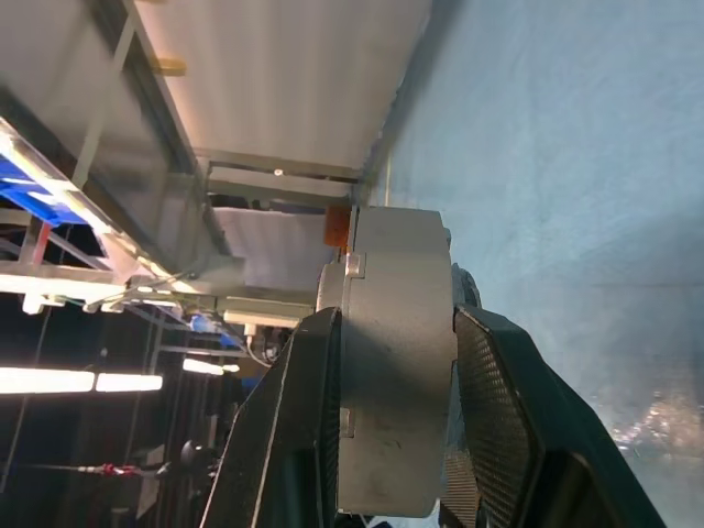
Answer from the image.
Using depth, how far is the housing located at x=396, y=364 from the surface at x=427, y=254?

A string stretched from the housing located at x=396, y=364 to the surface at x=427, y=254 would measure 0.028 m.

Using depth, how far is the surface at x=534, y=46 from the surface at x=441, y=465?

A string stretched from the surface at x=534, y=46 to the surface at x=441, y=465 would measure 0.313 m.

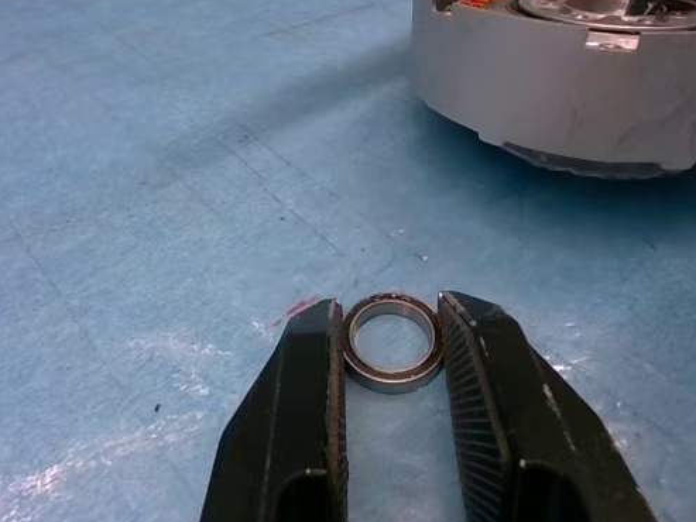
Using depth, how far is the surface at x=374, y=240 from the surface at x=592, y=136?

A string stretched from the surface at x=374, y=240 to the surface at x=592, y=136 would measure 0.050 m.

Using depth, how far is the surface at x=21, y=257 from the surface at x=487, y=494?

A string stretched from the surface at x=21, y=257 to the surface at x=487, y=494 would measure 0.112 m.

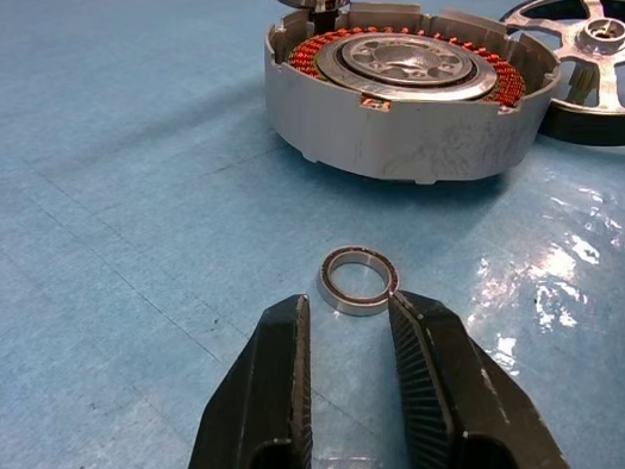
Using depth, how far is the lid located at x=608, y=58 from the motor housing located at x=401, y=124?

A string stretched from the lid located at x=608, y=58 to the motor housing located at x=401, y=124 would measure 0.115 m.

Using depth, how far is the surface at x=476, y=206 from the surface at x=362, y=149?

A string stretched from the surface at x=476, y=206 to the surface at x=362, y=149 would measure 0.045 m.

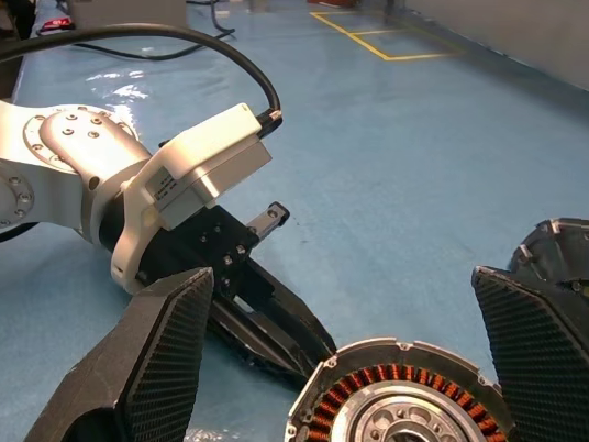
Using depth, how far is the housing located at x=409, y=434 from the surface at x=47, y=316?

A string stretched from the housing located at x=409, y=434 to the surface at x=47, y=316 would measure 0.196 m.

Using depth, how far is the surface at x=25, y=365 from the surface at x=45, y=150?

A string stretched from the surface at x=25, y=365 to the surface at x=45, y=150 would measure 0.107 m.

